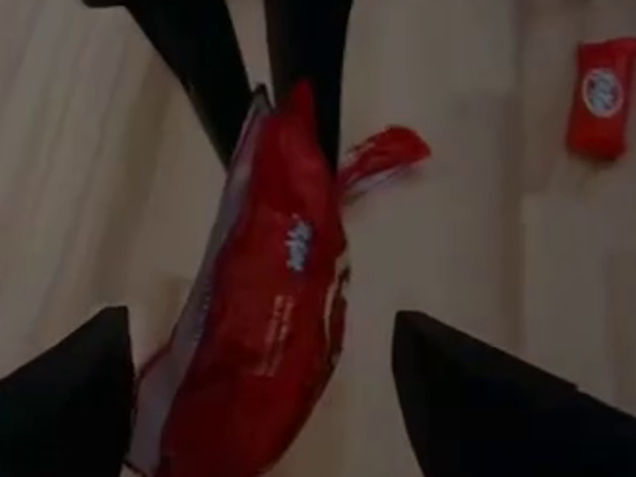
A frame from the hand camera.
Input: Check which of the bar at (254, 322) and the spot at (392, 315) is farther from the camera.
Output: the spot at (392, 315)
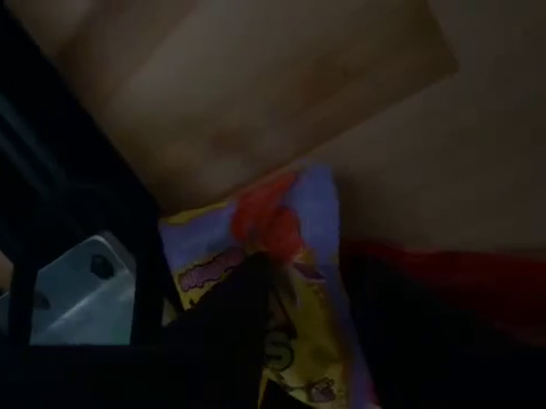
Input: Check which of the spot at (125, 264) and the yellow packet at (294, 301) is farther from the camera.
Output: the spot at (125, 264)
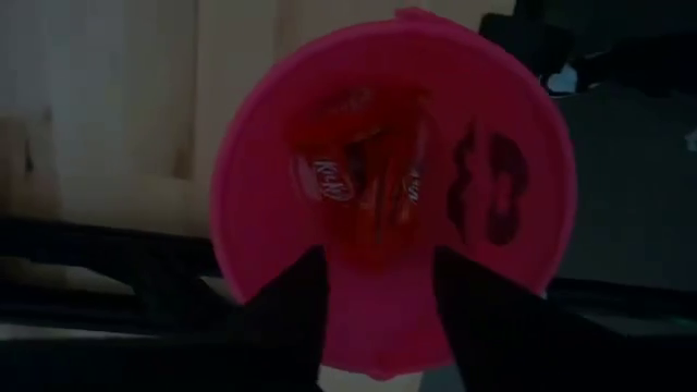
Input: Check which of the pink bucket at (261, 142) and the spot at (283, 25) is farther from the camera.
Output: the spot at (283, 25)
